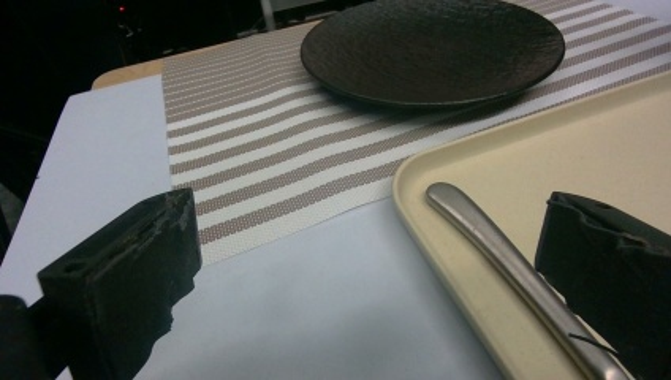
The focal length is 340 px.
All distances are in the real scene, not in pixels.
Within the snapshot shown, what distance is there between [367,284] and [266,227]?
65 mm

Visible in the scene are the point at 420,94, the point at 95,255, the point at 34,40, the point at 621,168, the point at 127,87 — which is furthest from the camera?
the point at 34,40

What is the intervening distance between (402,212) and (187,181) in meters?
0.140

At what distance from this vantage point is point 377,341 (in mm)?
142

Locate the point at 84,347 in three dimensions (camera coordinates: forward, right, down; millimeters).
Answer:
(58, -43, 27)

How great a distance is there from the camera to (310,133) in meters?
0.245

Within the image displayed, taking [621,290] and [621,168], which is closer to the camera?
[621,290]

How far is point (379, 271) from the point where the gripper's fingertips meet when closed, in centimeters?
6.2

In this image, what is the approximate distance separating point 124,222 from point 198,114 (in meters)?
0.228

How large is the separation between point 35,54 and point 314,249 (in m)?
1.209

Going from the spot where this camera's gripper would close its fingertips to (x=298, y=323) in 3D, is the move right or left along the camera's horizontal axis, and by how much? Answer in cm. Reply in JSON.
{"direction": "left", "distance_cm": 2.7}

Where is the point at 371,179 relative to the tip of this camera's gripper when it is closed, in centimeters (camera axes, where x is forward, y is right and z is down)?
(9.5, 1.1, -1.3)

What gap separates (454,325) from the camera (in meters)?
0.144

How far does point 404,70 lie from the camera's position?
279 mm

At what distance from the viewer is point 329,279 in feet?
0.539

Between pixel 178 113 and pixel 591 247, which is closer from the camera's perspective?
pixel 591 247

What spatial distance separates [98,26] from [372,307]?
4.567 feet

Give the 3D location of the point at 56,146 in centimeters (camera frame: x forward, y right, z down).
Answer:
(26.9, -22.0, -3.4)

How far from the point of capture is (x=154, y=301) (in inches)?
2.79

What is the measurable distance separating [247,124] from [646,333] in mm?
246

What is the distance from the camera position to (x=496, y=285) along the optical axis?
14.9cm

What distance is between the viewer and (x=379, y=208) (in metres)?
0.192

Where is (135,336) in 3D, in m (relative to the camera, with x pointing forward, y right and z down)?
(0.066, -0.039, 0.028)

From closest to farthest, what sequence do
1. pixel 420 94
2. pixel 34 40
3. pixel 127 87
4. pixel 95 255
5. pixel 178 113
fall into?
pixel 95 255 < pixel 420 94 < pixel 178 113 < pixel 127 87 < pixel 34 40

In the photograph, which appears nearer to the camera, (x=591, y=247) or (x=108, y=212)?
(x=591, y=247)

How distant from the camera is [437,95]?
242 millimetres

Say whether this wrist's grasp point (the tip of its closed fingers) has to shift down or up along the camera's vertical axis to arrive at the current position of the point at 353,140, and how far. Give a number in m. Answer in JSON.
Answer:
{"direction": "up", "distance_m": 0.041}
